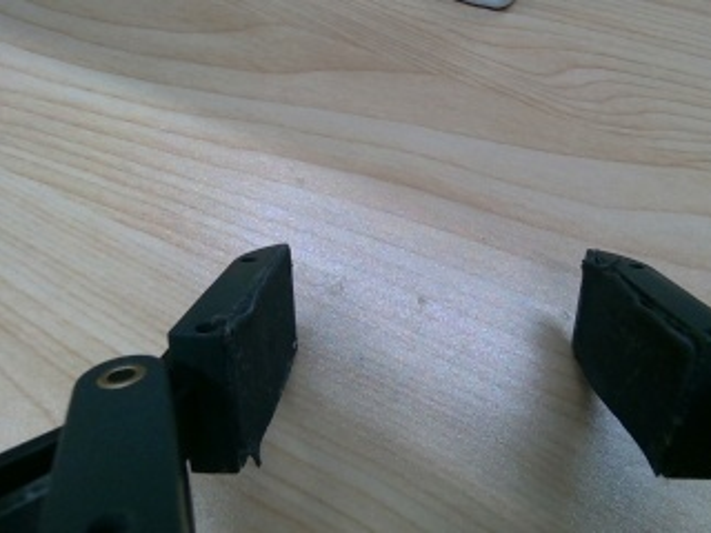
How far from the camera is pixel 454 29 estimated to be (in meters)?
0.157

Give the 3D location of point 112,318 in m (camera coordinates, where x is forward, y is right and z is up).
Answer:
(0.112, -0.054, -0.012)

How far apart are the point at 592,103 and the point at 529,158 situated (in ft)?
0.103

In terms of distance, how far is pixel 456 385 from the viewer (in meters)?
0.100

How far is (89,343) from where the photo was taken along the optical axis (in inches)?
4.33

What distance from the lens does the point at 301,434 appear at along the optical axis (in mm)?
97

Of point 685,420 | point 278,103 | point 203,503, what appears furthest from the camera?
point 278,103

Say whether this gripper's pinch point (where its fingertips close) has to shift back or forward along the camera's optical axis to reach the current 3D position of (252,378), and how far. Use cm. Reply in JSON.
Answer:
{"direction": "back", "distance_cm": 3.9}

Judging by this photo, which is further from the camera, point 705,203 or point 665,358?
point 705,203

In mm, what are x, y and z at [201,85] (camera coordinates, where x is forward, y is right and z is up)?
(149, -46, 54)

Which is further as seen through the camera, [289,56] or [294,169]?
[289,56]

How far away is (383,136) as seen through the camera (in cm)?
13.5

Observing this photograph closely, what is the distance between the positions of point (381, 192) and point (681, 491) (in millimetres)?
93

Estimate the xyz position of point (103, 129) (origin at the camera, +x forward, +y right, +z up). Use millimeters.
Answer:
(141, -70, 38)

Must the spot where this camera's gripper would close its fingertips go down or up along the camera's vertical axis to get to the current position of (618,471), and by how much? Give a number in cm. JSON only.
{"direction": "down", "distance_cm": 3.4}

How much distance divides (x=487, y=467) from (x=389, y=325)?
35mm

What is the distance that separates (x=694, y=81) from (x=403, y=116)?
93 mm

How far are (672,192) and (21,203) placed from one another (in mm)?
170

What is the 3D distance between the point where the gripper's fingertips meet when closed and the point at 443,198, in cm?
2.8

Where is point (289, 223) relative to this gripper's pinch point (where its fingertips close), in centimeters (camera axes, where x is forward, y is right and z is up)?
(1.1, -3.5, 1.7)

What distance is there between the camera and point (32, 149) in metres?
0.139

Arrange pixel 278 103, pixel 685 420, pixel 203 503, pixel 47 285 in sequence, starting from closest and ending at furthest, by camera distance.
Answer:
pixel 685 420 < pixel 203 503 < pixel 47 285 < pixel 278 103

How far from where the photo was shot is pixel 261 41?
0.158 meters

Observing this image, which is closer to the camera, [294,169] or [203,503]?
[203,503]

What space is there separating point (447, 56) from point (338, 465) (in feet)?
0.407

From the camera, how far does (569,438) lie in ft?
0.307

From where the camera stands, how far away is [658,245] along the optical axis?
0.374 ft
